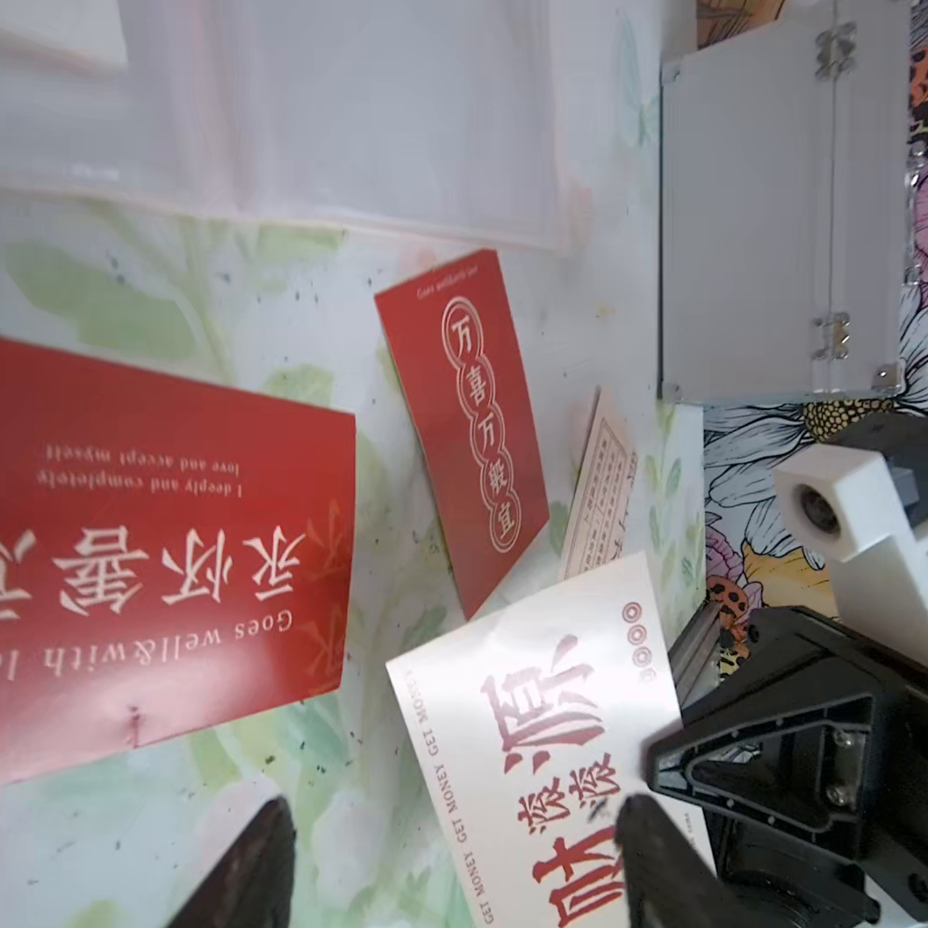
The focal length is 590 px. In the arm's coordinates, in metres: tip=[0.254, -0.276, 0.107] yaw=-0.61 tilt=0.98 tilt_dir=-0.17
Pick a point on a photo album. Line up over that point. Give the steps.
Photo album: pixel (371, 129)
Spot straight below the gripper: (150, 680)
Gap right in the image ~ 0.089 m
Gap up in the image ~ 0.162 m
Image right, in the arm's axes = (cos(yaw), sin(yaw)) = (cos(-0.61), sin(-0.61)) = (0.820, -0.573)
Image up, in the arm's axes = (-sin(yaw), cos(yaw)) = (0.573, 0.820)
Move = gap right * image right + gap up * image up = 0.089 * (0.820, -0.573) + 0.162 * (0.573, 0.820) = (0.166, 0.082) m
Target = tip + move = (0.254, -0.276) + (0.166, 0.082) = (0.420, -0.194) m
Length of the move = sqrt(0.166**2 + 0.082**2) = 0.185 m
Lined up before moving (within 0.02 m)? 0.185 >= 0.02, so no
